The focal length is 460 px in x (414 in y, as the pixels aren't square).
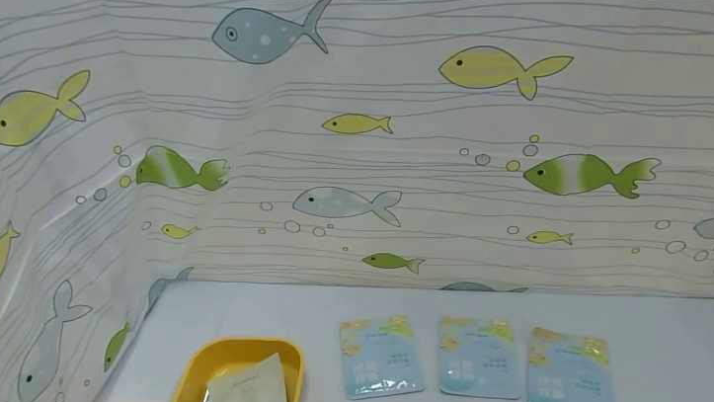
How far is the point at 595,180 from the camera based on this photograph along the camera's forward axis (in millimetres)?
642

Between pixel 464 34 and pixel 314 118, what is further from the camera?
pixel 314 118

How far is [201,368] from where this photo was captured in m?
0.625

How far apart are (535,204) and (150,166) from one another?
55.9 cm

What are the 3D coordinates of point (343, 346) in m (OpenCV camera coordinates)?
(-0.021, 0.255, 0.709)

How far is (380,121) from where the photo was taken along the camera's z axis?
0.621 metres

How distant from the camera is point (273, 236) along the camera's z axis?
0.774 metres

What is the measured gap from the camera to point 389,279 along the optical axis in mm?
811

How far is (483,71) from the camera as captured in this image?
567 millimetres

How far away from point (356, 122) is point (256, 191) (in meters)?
0.200

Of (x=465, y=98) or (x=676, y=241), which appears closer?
(x=465, y=98)

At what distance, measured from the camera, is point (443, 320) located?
734mm

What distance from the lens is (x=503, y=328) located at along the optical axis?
0.716m

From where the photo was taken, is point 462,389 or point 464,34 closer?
point 464,34

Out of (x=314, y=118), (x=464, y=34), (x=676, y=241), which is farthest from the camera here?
(x=676, y=241)

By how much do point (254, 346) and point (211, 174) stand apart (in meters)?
0.277

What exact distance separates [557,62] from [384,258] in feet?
1.332

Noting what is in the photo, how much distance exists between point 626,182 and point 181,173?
62.4 cm

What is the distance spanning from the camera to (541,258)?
0.740 m

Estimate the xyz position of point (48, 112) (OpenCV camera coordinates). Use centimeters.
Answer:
(-34.5, -10.9, 53.8)

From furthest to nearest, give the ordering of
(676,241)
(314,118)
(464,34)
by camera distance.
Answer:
(676,241) > (314,118) > (464,34)

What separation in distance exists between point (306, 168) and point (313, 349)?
31.6cm

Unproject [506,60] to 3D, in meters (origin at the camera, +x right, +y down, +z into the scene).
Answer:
(0.174, -0.181, 0.559)
